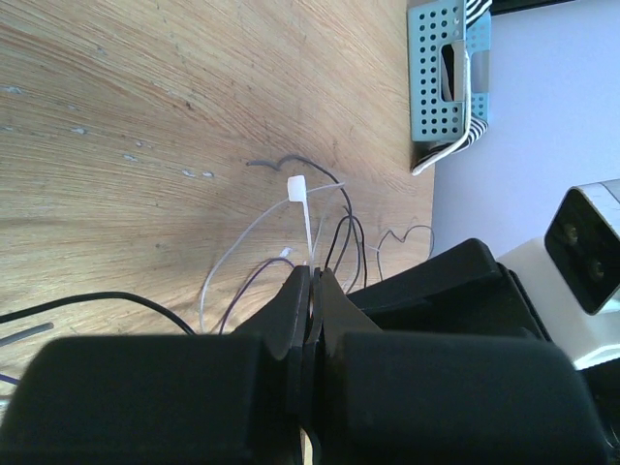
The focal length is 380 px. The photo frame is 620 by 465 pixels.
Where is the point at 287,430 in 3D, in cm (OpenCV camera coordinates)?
(-0.4, 3.4, 6.5)

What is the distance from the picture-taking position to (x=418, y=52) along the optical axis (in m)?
0.553

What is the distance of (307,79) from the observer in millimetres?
327

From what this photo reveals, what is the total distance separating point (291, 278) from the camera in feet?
0.412

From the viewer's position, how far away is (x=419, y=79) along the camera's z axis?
1.850 ft

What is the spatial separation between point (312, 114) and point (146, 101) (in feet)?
0.564

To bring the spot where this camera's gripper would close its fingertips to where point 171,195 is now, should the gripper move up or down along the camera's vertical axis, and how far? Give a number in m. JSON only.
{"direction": "up", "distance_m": 0.039}

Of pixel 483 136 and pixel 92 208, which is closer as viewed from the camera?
pixel 92 208

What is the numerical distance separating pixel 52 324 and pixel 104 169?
0.238 feet

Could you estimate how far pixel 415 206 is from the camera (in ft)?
2.132

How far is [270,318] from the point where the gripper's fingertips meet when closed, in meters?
0.059

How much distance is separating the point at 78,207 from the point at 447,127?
20.59 inches

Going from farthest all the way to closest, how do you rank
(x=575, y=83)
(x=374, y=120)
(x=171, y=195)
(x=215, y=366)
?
(x=575, y=83), (x=374, y=120), (x=171, y=195), (x=215, y=366)

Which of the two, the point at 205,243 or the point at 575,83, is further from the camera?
the point at 575,83

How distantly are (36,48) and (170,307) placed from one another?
5.39 inches

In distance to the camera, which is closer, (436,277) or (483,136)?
(436,277)

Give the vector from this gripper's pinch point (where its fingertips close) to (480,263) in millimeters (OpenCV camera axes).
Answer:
(83, -4, 22)

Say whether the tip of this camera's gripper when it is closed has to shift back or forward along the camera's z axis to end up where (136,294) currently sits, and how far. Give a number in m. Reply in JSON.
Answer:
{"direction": "forward", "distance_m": 0.047}

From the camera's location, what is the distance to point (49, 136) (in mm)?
156

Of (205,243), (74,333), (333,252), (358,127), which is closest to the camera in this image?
(74,333)

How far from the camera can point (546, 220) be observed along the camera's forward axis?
0.723 metres

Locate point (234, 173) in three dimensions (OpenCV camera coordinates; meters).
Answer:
(-0.051, -0.040, 0.256)

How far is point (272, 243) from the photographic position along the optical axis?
300mm

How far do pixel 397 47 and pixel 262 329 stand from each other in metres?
0.536

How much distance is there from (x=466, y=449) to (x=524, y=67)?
89.1 cm

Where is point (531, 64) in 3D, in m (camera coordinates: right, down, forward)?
(0.432, -0.331, 0.735)

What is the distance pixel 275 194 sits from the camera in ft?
0.977
